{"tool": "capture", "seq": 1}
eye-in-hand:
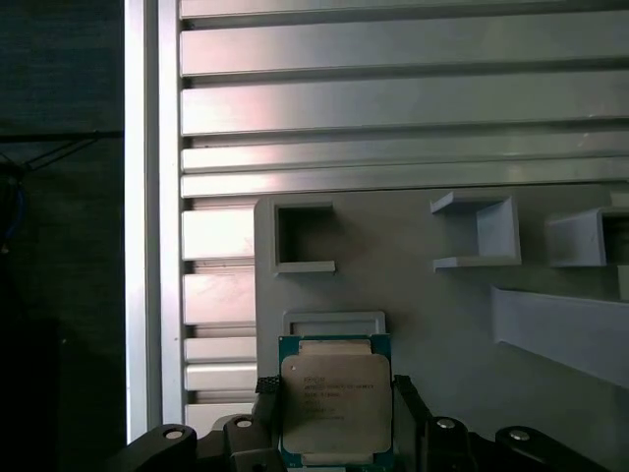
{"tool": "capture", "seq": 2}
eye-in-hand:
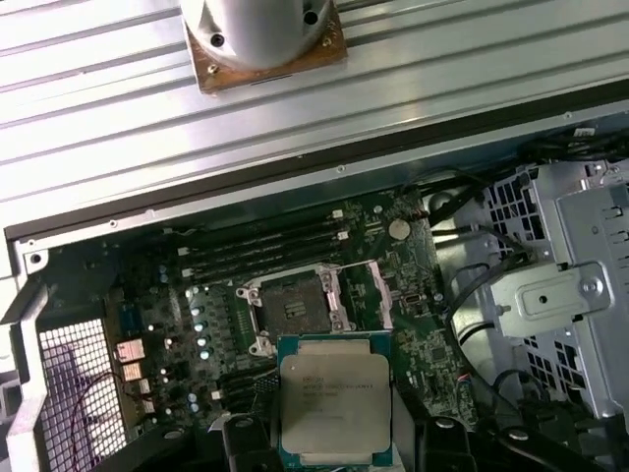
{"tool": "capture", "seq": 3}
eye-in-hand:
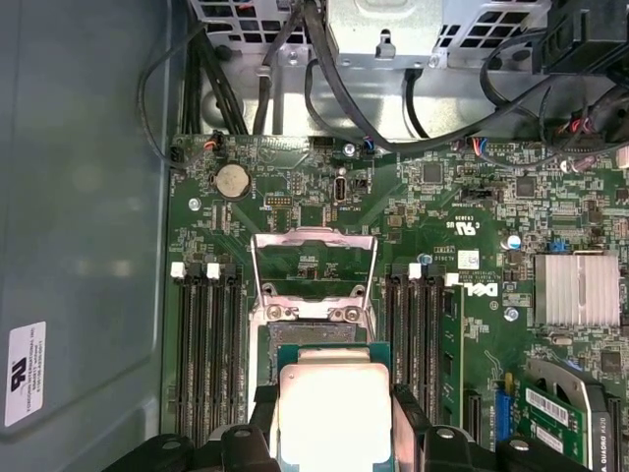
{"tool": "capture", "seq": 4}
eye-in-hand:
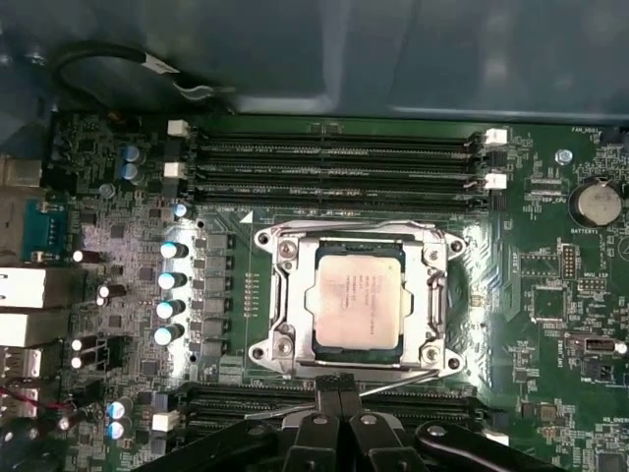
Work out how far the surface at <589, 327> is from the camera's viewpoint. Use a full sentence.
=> Relative to the camera, the surface at <589, 327> sits at a depth of 18.5 centimetres.
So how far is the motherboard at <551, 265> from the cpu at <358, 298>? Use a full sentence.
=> The real-world distance between the motherboard at <551, 265> and the cpu at <358, 298> is approximately 9.6 centimetres.
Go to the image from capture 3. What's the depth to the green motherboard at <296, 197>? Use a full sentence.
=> The scene depth at the green motherboard at <296, 197> is 24.0 centimetres.
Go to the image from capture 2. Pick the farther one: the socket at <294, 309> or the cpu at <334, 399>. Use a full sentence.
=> Between the socket at <294, 309> and the cpu at <334, 399>, the one lying at greater depth is the socket.
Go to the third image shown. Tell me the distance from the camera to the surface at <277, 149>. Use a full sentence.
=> The surface at <277, 149> lies at roughly 24.2 centimetres from the camera.
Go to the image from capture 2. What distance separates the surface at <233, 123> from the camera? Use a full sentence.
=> The surface at <233, 123> has a depth from the camera of 40.7 centimetres.
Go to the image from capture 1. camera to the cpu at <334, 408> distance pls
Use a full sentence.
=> The cpu at <334, 408> has a depth from the camera of 15.0 centimetres.
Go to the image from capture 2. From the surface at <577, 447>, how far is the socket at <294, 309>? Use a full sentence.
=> Going straight from the surface at <577, 447> to the socket at <294, 309> covers 24.6 centimetres.
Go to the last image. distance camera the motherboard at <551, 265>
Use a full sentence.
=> Relative to the camera, the motherboard at <551, 265> sits at a depth of 18.8 centimetres.
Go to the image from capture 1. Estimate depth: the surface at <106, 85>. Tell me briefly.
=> The depth of the surface at <106, 85> is 114.1 centimetres.
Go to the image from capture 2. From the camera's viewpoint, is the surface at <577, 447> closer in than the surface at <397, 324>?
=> Yes.
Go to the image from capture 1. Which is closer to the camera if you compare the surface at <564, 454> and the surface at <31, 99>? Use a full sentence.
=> Of the surface at <564, 454> and the surface at <31, 99>, the shallower in depth is the surface at <564, 454>.
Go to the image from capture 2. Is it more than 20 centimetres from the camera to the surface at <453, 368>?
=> Yes.
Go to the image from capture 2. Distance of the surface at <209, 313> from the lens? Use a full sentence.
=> Seen from the camera, the surface at <209, 313> lies at a depth of 37.2 centimetres.
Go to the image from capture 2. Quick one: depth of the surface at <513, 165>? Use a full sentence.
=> Along the camera's viewing axis, the surface at <513, 165> is 33.0 centimetres out.
